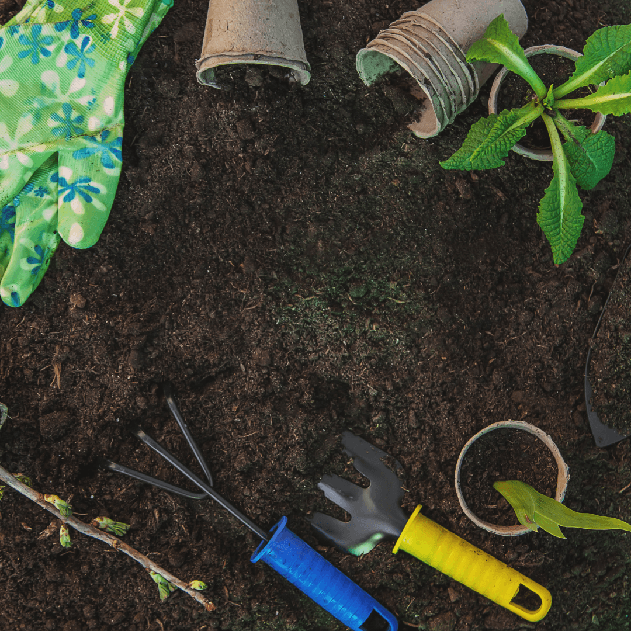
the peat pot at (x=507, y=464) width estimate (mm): 73
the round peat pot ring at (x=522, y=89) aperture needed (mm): 74
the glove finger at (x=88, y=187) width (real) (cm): 3.7
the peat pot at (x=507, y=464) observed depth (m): 0.464
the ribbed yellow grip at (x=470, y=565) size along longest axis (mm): 105
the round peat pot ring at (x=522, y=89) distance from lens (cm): 46.3
